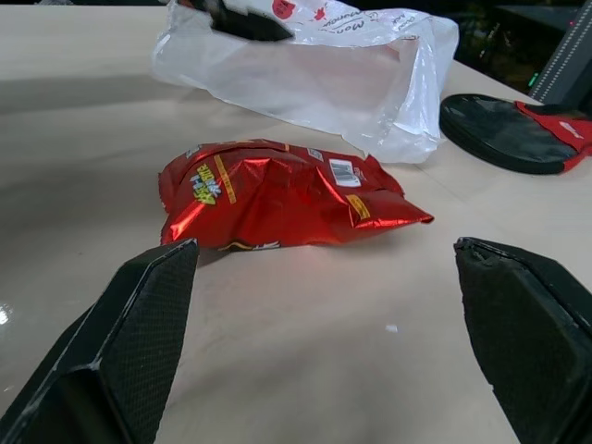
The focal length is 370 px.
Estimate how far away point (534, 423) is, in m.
0.07
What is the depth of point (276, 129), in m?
0.39
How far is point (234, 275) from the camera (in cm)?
24.2
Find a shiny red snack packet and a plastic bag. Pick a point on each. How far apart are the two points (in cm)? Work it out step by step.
Shiny red snack packet: at (247, 194), depth ≈ 23.2 cm
Plastic bag: at (321, 92), depth ≈ 39.5 cm
Gap in the image plane ≈ 13.8 cm
Depth gap = 39.5 - 23.2 = 16.3 cm
Distance = sqrt(gap in the image plane^2 + depth gap^2) = sqrt(13.8^2 + 16.3^2) = 21.4 cm
